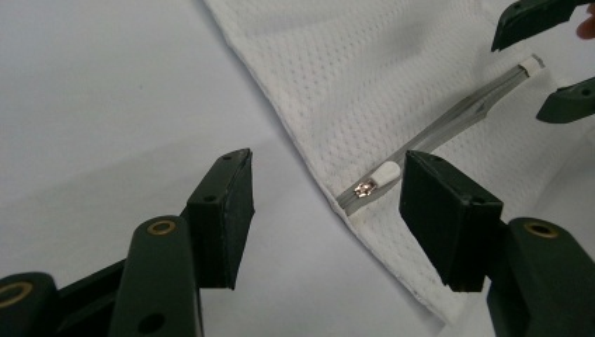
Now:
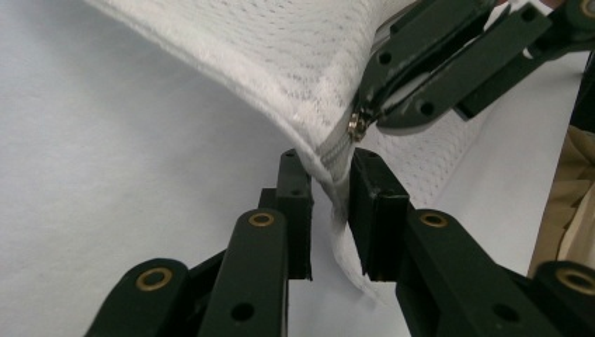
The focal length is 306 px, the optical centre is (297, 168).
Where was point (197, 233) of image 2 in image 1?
[292, 233]
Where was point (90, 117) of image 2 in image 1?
[238, 138]
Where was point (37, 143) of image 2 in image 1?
[206, 149]
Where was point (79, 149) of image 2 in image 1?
hidden
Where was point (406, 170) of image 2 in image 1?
hidden
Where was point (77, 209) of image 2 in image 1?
hidden
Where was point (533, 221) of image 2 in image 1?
hidden
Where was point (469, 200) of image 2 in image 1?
hidden
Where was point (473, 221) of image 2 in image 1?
hidden
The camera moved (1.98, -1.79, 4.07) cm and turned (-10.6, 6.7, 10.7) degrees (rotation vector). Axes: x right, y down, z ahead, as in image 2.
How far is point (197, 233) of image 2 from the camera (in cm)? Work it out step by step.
In image 1: (292, 233)
Lens distortion: small
Corrected for the turn = (292, 233) rotated by (10.6, -6.7, -10.7) degrees = (263, 179)
Disparity in x = 263 - 197 = 66 px
Pixels from centre = 263 - 297 = -34 px
Depth = (focal length × move right - pixels from centre × move ahead) / disparity = (306 × 1.98 - (-34) × 4.07) / 66 = (605.88 - (-138.38)) / 66 = 744.26 / 66 = 11.3 cm
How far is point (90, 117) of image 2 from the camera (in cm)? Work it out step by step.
In image 1: (238, 138)
Lens distortion: small
Corrected for the turn = (238, 138) rotated by (10.6, -6.7, -10.7) degrees = (187, 93)
Disparity in x = 187 - 90 = 97 px
Pixels from centre = 187 - 297 = -110 px
Depth = (focal length × move right - pixels from centre × move ahead) / disparity = (306 × 1.98 - (-110) × 4.07) / 97 = (605.88 - (-447.7)) / 97 = 1053.58 / 97 = 10.9 cm
